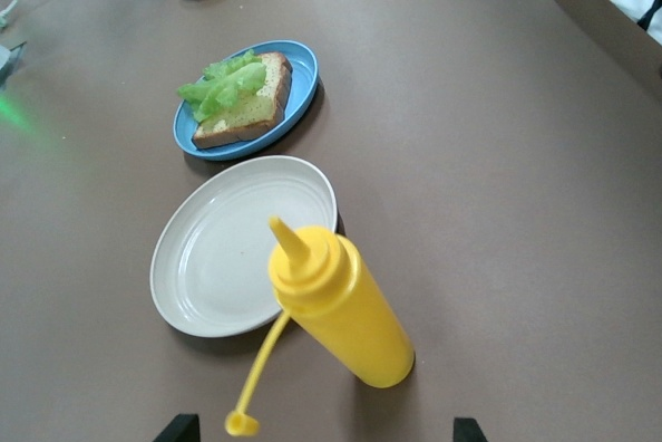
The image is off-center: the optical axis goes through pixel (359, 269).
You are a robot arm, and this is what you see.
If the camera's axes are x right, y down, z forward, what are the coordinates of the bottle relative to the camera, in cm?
-1.5, 0.8, 19.7

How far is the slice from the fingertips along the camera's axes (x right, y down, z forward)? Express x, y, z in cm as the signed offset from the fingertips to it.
-10.6, -24.3, 33.7

